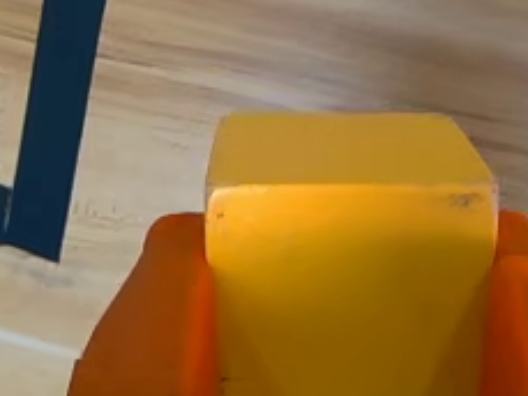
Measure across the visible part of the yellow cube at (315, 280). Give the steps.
Real size ≈ 3.9 cm
Edge pixels: (215, 280), (485, 280)
Apparent size = 485 − 215 = 270 px
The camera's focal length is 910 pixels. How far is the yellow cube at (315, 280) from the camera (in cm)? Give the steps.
Depth = focal length × real size / apparent size = 910 × 3.9 / 270 = 13.1 cm
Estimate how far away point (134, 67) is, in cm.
27.7
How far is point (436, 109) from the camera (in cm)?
26.3
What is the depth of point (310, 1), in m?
0.264
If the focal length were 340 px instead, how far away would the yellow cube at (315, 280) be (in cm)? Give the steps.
Depth = focal length × real size / apparent size = 340 × 3.9 / 270 = 4.9 cm
